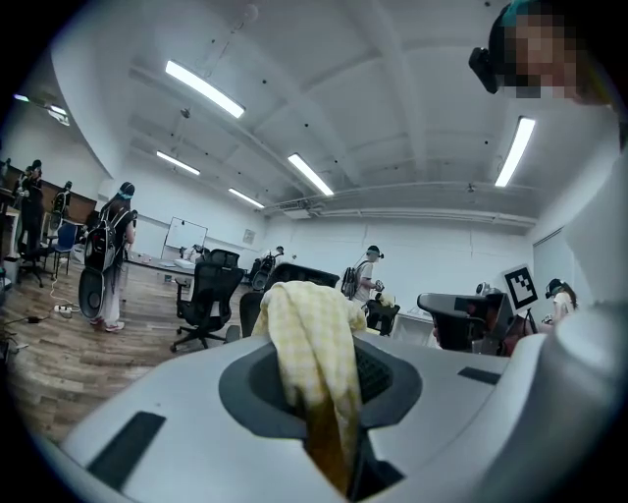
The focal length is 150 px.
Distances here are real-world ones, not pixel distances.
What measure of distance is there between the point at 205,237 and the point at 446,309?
576.2 centimetres

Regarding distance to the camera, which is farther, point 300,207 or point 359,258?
point 300,207

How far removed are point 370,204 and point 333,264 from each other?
6.293 ft

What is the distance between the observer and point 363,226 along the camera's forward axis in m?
3.879

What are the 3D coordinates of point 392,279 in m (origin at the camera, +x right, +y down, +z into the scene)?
(1.742, 0.602, 3.133)

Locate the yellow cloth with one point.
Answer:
[312,340]

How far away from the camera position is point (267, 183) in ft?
14.431

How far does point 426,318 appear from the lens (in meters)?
2.145

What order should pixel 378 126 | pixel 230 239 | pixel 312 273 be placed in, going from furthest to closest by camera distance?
pixel 230 239 → pixel 378 126 → pixel 312 273

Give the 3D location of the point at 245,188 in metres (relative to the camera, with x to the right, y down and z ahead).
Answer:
(-2.431, -2.239, 4.585)

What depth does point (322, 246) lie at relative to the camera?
445.7 cm

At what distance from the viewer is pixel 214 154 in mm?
3167

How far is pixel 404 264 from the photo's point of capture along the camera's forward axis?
3.065m

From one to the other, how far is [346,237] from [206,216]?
460.7cm

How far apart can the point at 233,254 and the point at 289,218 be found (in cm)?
447.3

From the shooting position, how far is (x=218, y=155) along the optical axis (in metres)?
3.214

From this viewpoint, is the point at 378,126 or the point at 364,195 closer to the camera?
the point at 378,126

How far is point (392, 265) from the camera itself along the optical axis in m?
3.216
